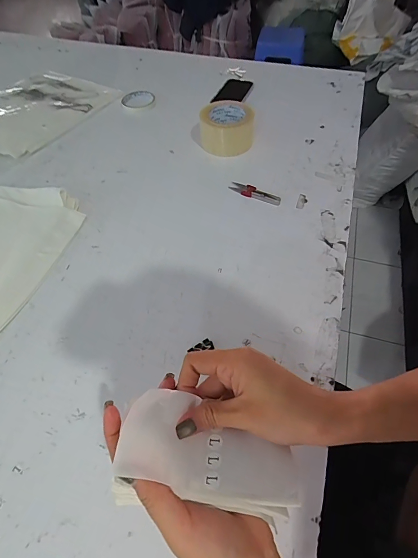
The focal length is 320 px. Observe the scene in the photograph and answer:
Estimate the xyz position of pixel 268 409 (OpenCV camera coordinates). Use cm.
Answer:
(4.4, 9.5, 23.4)

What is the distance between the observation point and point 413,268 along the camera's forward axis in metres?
1.406

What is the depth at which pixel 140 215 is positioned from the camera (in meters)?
0.585

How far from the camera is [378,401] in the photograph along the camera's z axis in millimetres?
252

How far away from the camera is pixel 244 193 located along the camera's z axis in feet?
2.019

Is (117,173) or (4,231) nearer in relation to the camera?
(4,231)

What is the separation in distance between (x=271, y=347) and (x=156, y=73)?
83.8cm

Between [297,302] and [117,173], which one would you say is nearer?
[297,302]

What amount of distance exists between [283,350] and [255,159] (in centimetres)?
40.4

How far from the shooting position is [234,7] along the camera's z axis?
1727 millimetres

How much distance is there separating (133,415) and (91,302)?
0.274 meters

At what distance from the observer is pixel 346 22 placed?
6.026 feet

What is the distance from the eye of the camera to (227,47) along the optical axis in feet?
6.198

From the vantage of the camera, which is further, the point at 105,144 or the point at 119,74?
the point at 119,74

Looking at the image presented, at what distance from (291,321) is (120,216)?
35.1cm

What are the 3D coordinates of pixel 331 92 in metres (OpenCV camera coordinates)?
(0.310, -0.472, 0.825)

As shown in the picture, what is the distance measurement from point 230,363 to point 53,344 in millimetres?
297

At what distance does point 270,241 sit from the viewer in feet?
1.775

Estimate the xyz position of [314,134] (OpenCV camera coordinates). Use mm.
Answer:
(235, -319, 722)

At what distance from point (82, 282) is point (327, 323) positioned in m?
0.370

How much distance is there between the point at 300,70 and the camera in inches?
34.03

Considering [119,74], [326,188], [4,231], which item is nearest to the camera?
[4,231]

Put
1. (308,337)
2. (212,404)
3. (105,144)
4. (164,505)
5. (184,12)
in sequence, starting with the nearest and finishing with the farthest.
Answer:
(164,505) < (212,404) < (308,337) < (105,144) < (184,12)
